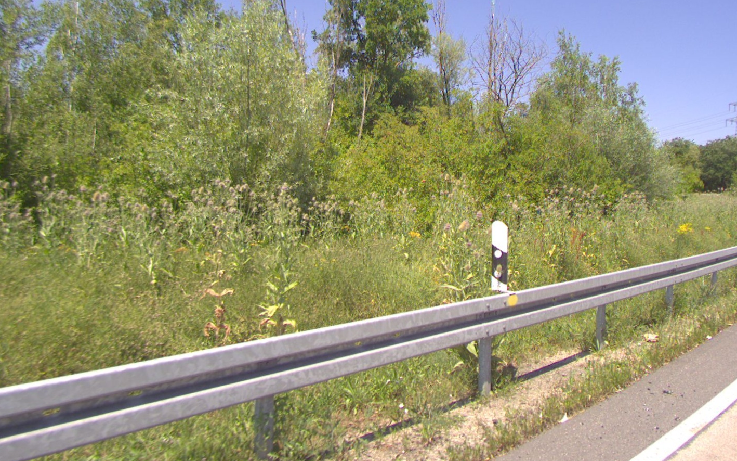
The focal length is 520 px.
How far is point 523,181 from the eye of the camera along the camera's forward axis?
19342mm

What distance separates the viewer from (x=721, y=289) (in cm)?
817

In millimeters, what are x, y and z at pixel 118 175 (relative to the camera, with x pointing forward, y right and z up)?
(11064, -5359, 1139)

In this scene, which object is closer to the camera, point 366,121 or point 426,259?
point 426,259

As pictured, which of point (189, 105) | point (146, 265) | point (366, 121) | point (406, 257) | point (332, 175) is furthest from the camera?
point (366, 121)

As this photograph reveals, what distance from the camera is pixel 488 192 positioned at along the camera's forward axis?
747 inches

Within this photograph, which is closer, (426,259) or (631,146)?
(426,259)

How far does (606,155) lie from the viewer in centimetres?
2256

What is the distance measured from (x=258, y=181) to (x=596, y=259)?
6.60 meters

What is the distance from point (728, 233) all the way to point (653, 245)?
18.4ft

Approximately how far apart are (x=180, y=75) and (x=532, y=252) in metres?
8.13

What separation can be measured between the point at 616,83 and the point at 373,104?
19.4m

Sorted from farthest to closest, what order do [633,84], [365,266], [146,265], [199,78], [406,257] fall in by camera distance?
1. [633,84]
2. [199,78]
3. [406,257]
4. [365,266]
5. [146,265]

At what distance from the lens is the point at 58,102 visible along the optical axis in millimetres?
16166

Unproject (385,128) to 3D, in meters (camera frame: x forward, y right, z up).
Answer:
(18.31, 0.61, 3.51)

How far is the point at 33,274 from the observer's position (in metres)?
5.07

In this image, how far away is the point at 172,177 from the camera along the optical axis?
10514mm

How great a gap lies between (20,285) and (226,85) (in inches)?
259

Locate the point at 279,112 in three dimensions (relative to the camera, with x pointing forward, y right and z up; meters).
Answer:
(10.10, -1.75, 2.25)

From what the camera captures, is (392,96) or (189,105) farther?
(392,96)

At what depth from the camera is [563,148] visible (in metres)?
23.2

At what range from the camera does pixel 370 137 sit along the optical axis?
19.9m

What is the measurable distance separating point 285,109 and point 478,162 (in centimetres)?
826
